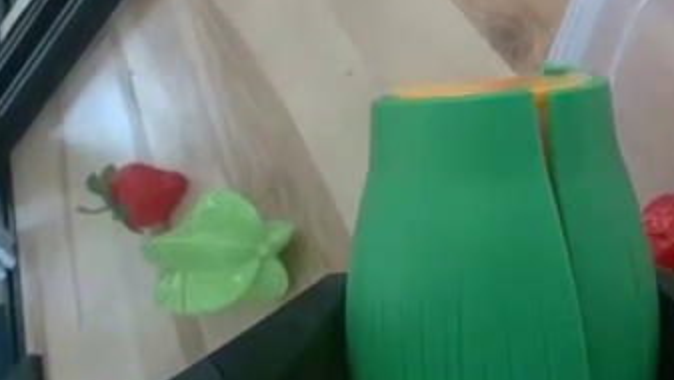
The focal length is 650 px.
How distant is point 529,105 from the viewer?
0.246ft

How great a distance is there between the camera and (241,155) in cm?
32.2

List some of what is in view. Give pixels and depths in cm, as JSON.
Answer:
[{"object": "green vegetable", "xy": [505, 319], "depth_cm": 7.4}]

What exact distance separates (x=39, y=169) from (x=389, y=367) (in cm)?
45.6

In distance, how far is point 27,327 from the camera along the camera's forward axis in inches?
16.73

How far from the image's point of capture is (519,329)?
7.3cm

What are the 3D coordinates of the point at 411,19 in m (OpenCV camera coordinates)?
(0.031, -0.070, 0.266)

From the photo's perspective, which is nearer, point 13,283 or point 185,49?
point 185,49

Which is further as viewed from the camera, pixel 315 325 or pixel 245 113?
pixel 245 113

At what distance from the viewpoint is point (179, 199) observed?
337 millimetres

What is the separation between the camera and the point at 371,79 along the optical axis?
0.895 feet

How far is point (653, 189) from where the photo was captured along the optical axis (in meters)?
0.175

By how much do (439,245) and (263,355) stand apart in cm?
2.4

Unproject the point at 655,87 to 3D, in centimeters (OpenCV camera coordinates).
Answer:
(9.5, -3.1, 18.3)

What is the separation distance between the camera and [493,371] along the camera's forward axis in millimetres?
74

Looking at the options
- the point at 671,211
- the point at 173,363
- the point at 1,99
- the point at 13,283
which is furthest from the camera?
the point at 1,99

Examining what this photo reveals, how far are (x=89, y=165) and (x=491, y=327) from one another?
39.7 cm
